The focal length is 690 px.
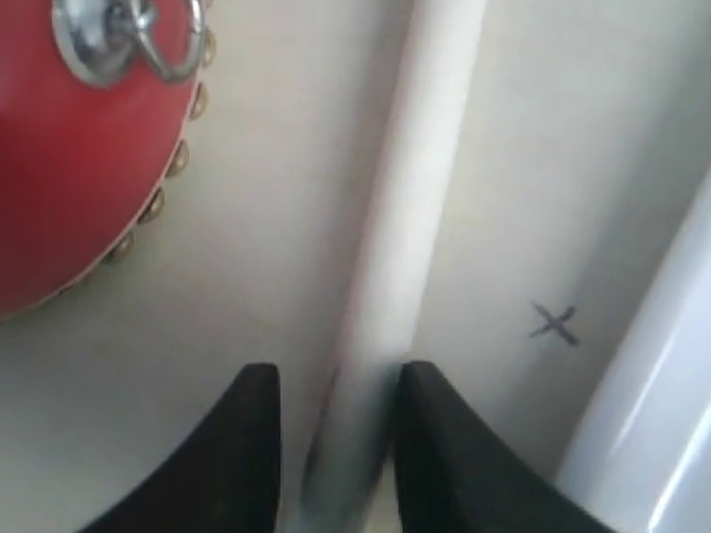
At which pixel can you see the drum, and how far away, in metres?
(17,153), 0.098 metres

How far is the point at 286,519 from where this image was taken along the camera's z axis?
14.0 cm

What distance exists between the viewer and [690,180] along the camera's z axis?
0.130 metres

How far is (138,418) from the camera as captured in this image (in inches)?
6.05

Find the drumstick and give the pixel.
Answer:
[429,153]

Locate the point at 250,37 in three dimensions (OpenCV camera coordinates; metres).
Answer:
(-0.025, -0.055, 0.163)

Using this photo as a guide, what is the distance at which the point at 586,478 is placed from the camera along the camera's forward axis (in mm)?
121

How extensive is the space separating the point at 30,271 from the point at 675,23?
13.1cm

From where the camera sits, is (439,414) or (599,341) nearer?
(439,414)

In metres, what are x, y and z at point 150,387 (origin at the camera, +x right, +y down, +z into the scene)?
(-0.045, 0.027, 0.154)

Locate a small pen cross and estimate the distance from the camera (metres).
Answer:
(556,324), 0.133 metres

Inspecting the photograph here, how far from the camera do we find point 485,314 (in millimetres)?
137

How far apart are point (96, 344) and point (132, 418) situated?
0.065 ft

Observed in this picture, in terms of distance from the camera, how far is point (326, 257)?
0.148m

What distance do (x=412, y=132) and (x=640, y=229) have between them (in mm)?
46

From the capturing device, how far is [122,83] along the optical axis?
107 millimetres

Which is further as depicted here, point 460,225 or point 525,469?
point 460,225

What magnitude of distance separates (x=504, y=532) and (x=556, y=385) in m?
0.063

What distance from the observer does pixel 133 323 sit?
158 millimetres

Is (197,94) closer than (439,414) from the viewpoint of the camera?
No
